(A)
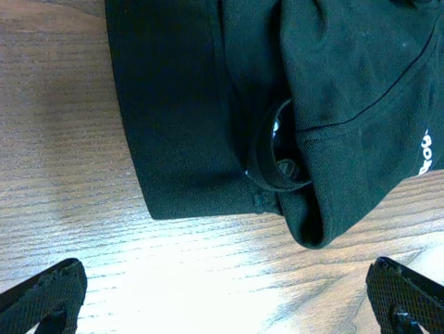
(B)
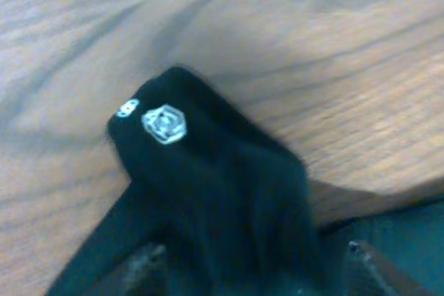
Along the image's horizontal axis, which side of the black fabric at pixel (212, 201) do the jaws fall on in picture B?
right

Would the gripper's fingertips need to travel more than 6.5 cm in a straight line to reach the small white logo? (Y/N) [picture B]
Y

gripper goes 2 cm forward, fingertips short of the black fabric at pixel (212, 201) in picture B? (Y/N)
Y

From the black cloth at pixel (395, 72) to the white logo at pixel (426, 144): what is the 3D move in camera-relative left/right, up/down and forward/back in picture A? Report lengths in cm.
2.6 cm right; 5.0 cm down; 0.6 cm forward

